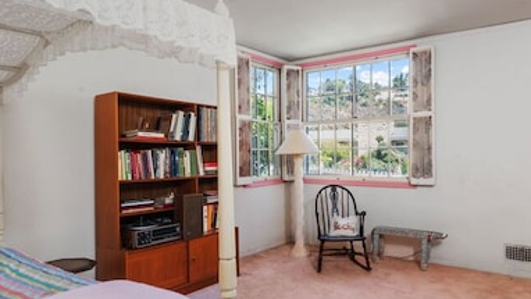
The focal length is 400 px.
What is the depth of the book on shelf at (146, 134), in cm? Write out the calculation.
Opposite edges: (123, 133), (165, 135)
Real span ~ 32.6 cm
Span in pixels = sqrt((165 - 123)**2 + (135 - 133)**2) = 42 px
Distance = focal length * real span / span in pixels = 400 * 32.6 / 42 = 310.5 cm
